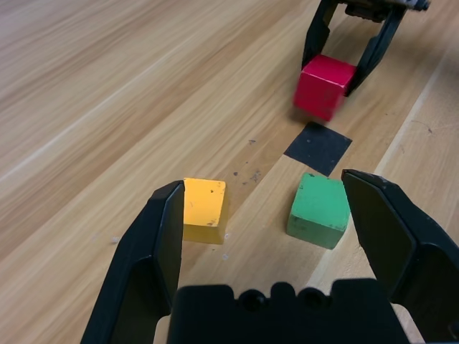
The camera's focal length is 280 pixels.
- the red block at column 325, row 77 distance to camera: 9.7 in
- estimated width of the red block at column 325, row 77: 1.6 in
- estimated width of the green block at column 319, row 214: 1.6 in
